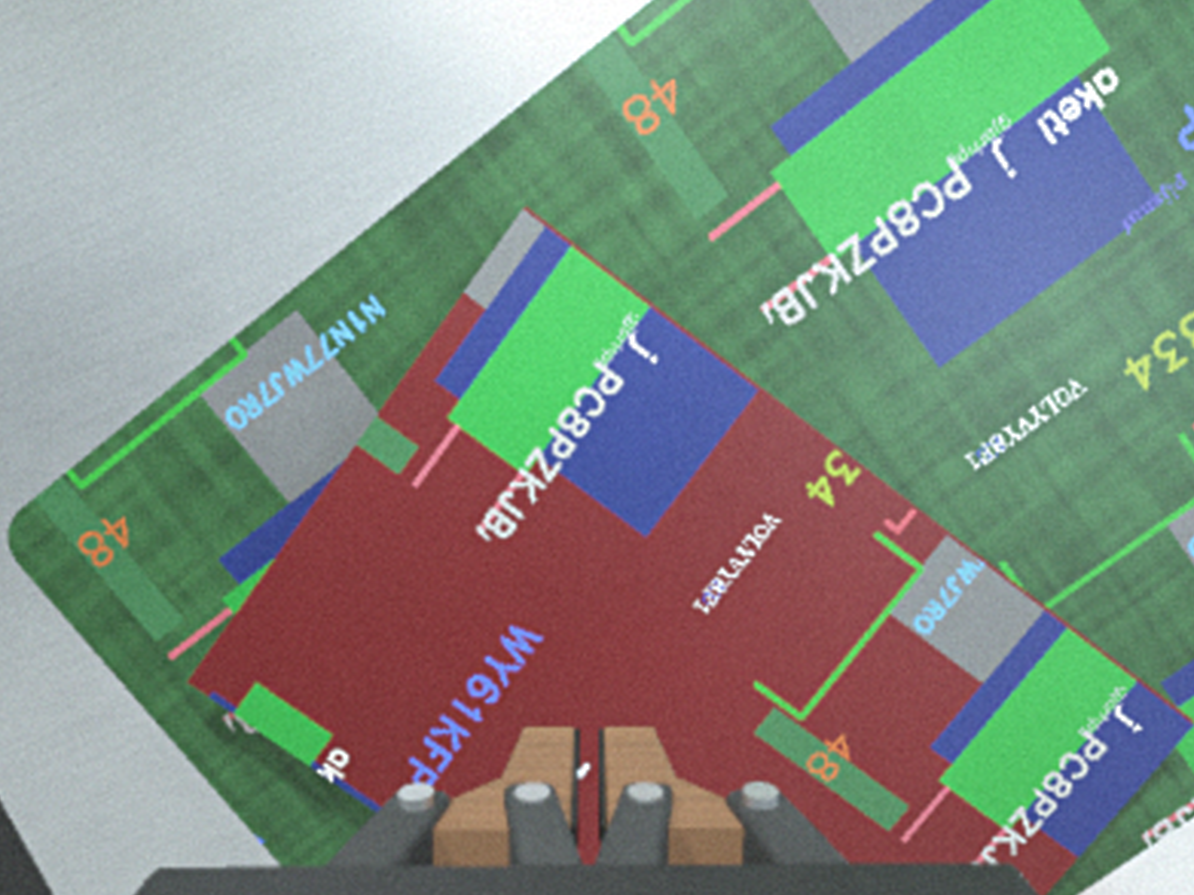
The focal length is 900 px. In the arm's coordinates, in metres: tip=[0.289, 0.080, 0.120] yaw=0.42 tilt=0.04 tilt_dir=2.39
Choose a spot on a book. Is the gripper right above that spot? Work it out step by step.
Book: pixel (670, 600)
Where the gripper would land: (594, 623)
Gap right in the image: about 0.018 m
Gap up in the image: about 0.006 m
Image right, in the arm's axes = (cos(yaw), sin(yaw)) = (cos(0.42), sin(0.42)) = (0.913, 0.408)
Image up, in the arm's axes = (-sin(yaw), cos(yaw)) = (-0.408, 0.913)
Move = gap right * image right + gap up * image up = 0.018 * (0.913, 0.408) + 0.006 * (-0.408, 0.913) = (0.014, 0.013) m
Goal = tip + move = (0.289, 0.080) + (0.014, 0.013) = (0.303, 0.093) m
Distance to move = sqrt(0.014^2 + 0.013^2) = 0.019 m
Lined up (within 0.02 m)? 0.019 < 0.02, so yes
